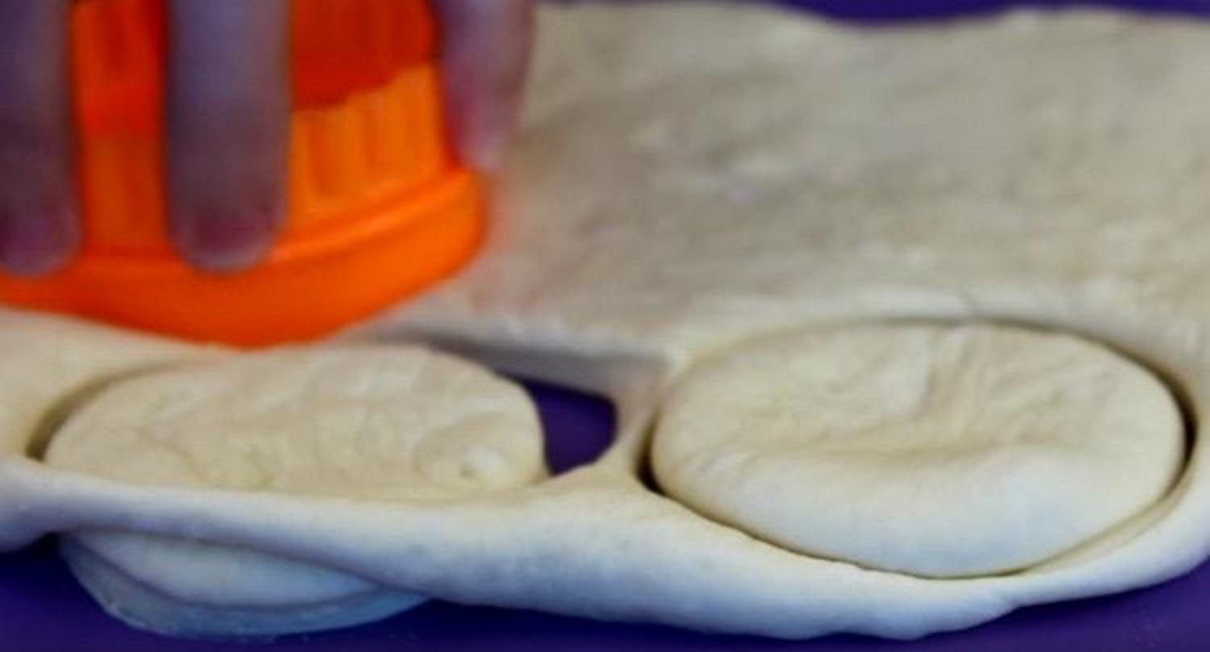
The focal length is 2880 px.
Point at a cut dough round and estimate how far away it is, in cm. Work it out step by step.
Pixel: (918, 446)
Opposite edges: (657, 441), (1180, 446)
Apparent size = sqrt((1180 - 657)**2 + (446 - 441)**2) = 523 px
Physical size ~ 7.4 cm
Depth = focal length * physical size / apparent size = 2880 * 7.4 / 523 = 40.7 cm
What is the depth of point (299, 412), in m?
0.422
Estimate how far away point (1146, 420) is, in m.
0.411
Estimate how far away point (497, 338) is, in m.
0.452
